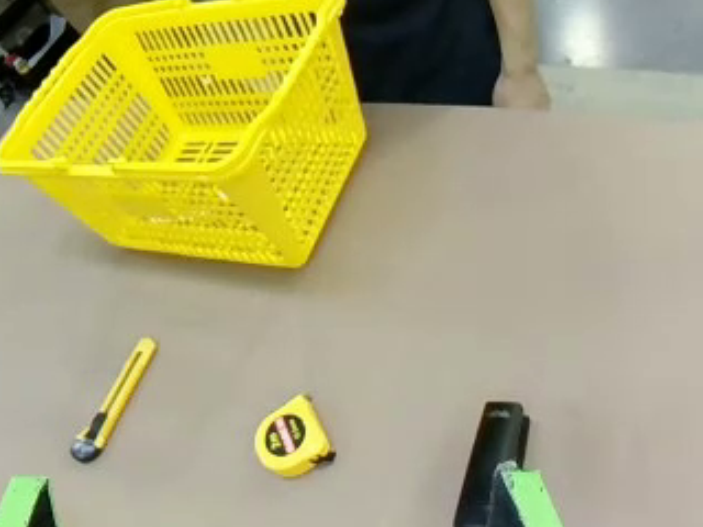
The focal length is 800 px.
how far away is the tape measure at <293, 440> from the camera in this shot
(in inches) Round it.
26 inches.
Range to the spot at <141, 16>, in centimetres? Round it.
88 centimetres.
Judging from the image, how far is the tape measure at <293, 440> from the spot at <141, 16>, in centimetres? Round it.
53 centimetres.
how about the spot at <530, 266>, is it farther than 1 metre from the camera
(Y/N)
N.
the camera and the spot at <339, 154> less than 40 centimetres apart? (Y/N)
N.
